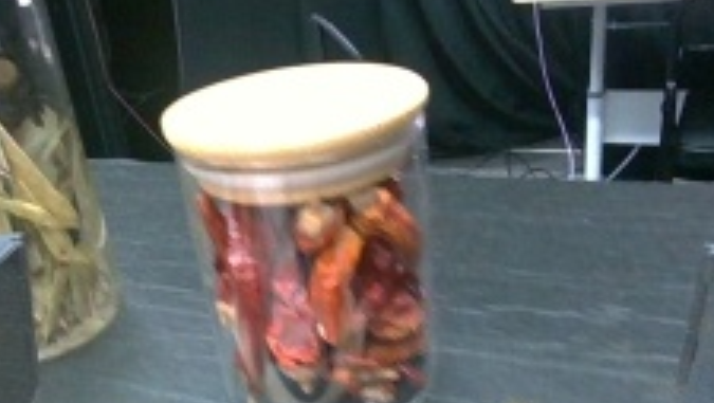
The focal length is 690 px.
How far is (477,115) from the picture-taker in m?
2.32

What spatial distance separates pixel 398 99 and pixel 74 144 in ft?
0.41

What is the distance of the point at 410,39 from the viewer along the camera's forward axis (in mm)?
2264

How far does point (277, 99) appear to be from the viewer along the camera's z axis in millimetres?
178

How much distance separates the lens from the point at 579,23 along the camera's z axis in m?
2.02

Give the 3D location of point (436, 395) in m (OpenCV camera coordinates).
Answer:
(0.022, 0.055, 0.196)

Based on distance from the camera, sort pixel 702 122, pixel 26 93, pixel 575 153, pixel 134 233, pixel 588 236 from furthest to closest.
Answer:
pixel 575 153
pixel 702 122
pixel 134 233
pixel 588 236
pixel 26 93

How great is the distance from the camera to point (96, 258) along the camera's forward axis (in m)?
0.24

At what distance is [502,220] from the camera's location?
0.29 metres

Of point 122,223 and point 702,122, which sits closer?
point 122,223

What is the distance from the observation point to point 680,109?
165.6cm

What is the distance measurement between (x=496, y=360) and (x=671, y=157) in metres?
1.45

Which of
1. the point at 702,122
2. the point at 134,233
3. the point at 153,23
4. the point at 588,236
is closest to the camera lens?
the point at 588,236

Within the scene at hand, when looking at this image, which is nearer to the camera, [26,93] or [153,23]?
[26,93]

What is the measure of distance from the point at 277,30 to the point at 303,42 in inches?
2.75

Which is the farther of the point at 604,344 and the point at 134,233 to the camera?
the point at 134,233

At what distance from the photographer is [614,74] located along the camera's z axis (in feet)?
6.22

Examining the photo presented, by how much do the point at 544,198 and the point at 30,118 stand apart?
0.690 ft

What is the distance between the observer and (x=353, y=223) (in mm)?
165

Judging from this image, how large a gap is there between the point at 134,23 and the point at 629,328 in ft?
5.34

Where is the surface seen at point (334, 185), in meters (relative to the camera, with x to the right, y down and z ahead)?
(-0.005, -0.004, 0.158)

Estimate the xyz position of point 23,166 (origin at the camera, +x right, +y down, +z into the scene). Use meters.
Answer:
(-0.106, -0.011, 0.209)

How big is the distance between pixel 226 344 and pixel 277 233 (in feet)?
0.15
